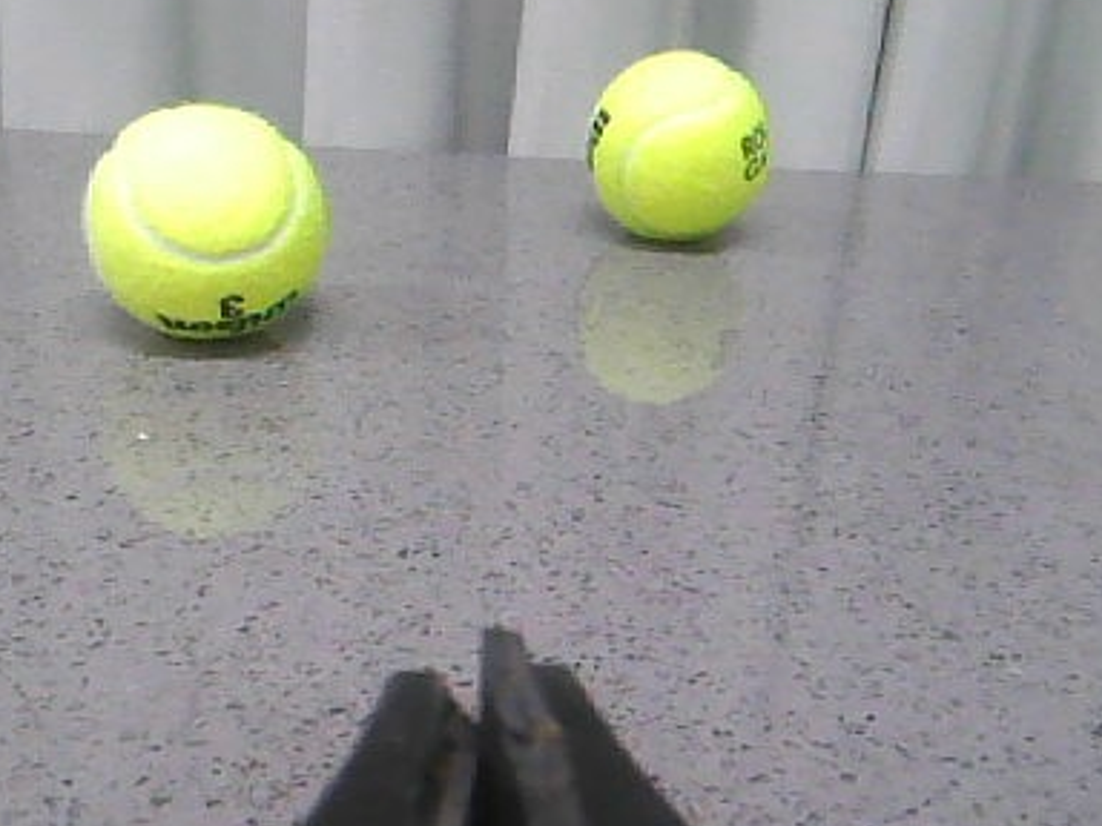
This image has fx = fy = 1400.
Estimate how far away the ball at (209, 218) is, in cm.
38.3
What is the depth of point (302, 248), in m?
0.40
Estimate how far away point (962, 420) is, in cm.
38.4
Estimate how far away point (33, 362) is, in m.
0.39
